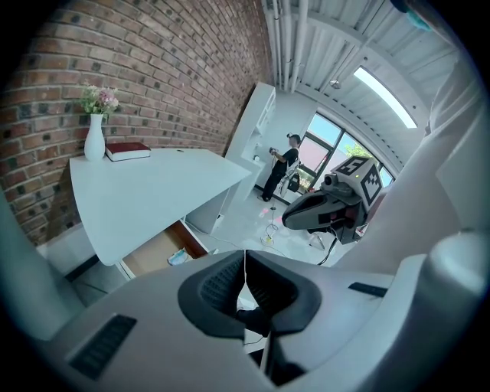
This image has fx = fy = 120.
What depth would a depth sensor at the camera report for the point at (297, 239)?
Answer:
1.94 metres
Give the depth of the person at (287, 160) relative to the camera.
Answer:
2.43 metres
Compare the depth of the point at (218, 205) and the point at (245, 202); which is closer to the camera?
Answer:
the point at (218, 205)
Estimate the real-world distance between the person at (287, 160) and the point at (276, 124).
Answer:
1.09 metres
